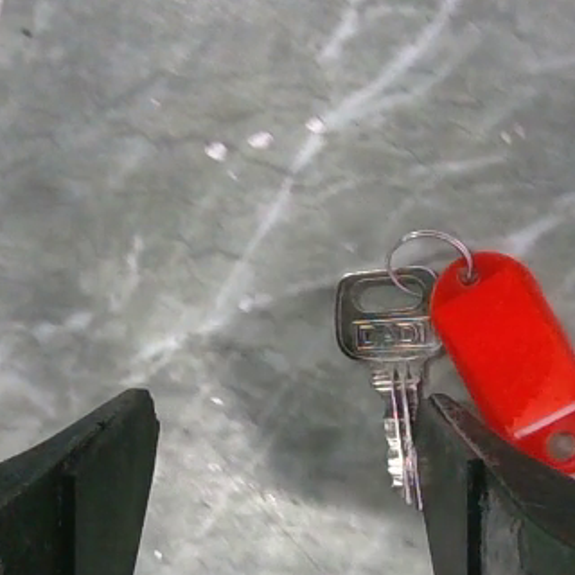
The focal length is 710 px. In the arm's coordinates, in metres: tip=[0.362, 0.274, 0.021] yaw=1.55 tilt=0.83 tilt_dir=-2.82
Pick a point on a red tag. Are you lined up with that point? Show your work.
Red tag: pixel (536, 396)
Going straight down, the gripper lands at: (315, 389)
Gap right in the picture ≈ 0.048 m
Gap up in the picture ≈ 0.003 m
Picture right, in the arm's axes = (cos(yaw), sin(yaw)) = (cos(1.55), sin(1.55)) = (0.021, 1.000)
Picture up, in the arm's axes = (-sin(yaw), cos(yaw)) = (-1.000, 0.021)
Move = gap right × picture right + gap up × picture up = 0.048 × (0.021, 1.000) + 0.003 × (-1.000, 0.021) = (-0.002, 0.048) m
New position = tip + move = (0.362, 0.274) + (-0.002, 0.048) = (0.360, 0.322) m
Distance to move = √((-0.002)² + 0.048²) = 0.048 m
Lined up (within 0.02 m)? 0.048 ≥ 0.02, so no
